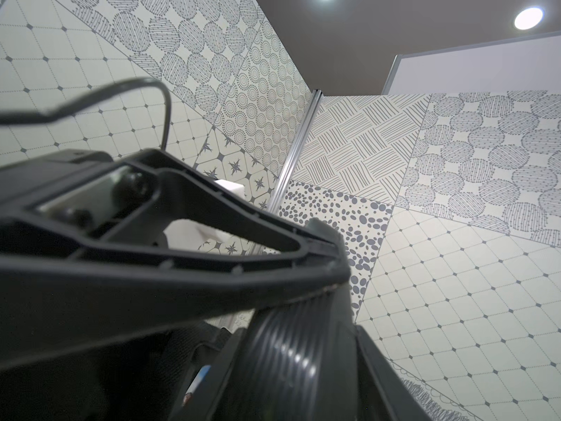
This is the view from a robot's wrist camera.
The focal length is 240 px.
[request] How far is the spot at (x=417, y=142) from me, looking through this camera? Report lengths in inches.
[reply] 25in from the camera.
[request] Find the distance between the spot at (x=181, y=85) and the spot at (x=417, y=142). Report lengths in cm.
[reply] Roughly 63cm in a straight line.
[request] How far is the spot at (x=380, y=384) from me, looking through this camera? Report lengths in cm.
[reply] Estimated at 6cm.
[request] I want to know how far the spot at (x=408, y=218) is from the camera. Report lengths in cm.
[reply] I'd say 59cm.
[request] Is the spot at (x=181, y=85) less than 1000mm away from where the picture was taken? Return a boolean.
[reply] True
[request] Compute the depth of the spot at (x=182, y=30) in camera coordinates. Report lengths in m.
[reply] Around 0.53m.
